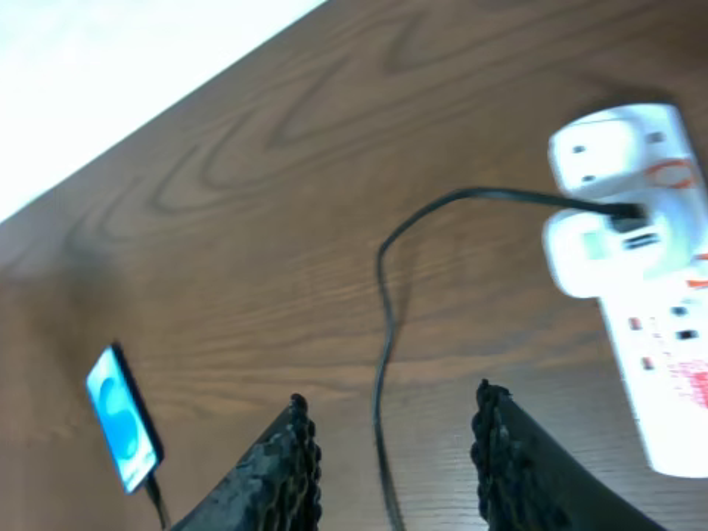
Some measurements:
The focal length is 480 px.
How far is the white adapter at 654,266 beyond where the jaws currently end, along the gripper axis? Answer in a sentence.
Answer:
In the pointing direction, the distance still to close between the jaws and the white adapter at 654,266 is 5.5 in.
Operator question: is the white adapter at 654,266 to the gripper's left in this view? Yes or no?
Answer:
No.
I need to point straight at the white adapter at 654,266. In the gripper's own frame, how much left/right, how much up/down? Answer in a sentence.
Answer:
Aligning the claw with the white adapter at 654,266 in the tool frame takes 5.2 in to the right and 1.0 in down.
